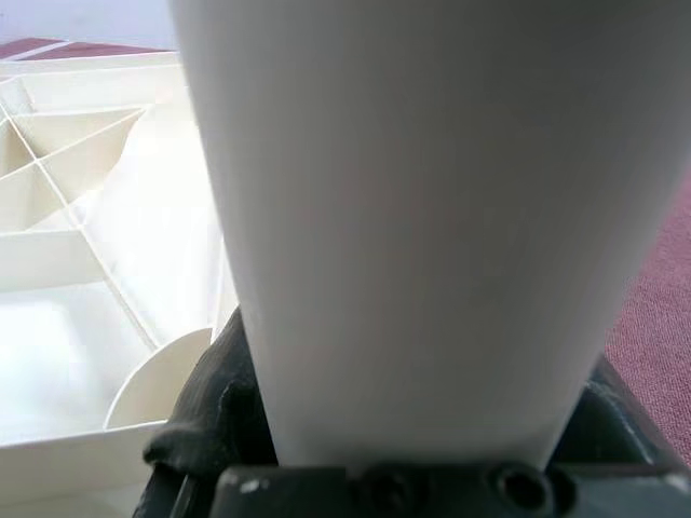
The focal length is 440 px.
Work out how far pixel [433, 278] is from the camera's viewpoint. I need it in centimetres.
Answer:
5.7cm
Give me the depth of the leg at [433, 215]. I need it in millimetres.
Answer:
53mm
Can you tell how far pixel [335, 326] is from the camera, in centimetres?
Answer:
6.4cm
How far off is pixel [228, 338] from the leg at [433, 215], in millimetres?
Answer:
40mm
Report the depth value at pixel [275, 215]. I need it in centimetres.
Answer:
5.9cm
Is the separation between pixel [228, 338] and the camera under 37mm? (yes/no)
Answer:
no
